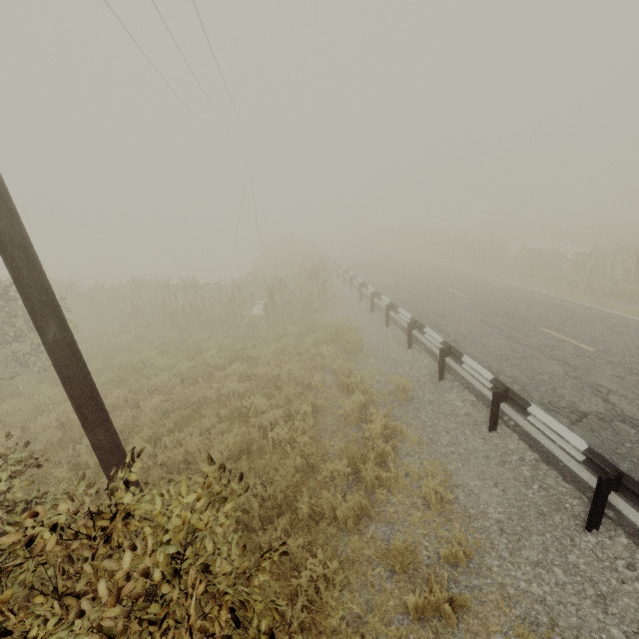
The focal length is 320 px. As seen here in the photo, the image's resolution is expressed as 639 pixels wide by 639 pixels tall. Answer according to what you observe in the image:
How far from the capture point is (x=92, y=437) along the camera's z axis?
3.64m

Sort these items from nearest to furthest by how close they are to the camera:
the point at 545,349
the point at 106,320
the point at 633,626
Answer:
1. the point at 633,626
2. the point at 545,349
3. the point at 106,320

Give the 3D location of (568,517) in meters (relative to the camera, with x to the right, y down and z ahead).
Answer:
(3.37, 2.68, 4.33)

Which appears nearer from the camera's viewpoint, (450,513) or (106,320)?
(450,513)

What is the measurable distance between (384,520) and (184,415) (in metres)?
4.66

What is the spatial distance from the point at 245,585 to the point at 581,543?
4225 millimetres

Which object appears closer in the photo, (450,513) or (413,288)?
(450,513)

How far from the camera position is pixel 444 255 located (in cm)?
2680

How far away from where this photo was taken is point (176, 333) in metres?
11.5

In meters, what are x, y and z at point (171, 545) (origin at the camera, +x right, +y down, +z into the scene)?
(-0.95, 1.44, 2.04)

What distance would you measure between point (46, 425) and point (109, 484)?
246 inches

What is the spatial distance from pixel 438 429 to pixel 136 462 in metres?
5.38

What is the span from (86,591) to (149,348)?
9812 millimetres

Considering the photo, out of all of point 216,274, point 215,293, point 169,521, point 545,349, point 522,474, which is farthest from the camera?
point 216,274

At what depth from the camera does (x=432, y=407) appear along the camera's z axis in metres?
6.91

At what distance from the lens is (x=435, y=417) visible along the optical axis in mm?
6578

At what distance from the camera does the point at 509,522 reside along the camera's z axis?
4.33m

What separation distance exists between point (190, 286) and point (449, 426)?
12274 millimetres

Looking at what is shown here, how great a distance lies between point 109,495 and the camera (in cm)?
260

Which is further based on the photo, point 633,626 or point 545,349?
point 545,349

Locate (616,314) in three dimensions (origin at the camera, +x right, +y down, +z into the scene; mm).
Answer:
(10321, -191, 11102)
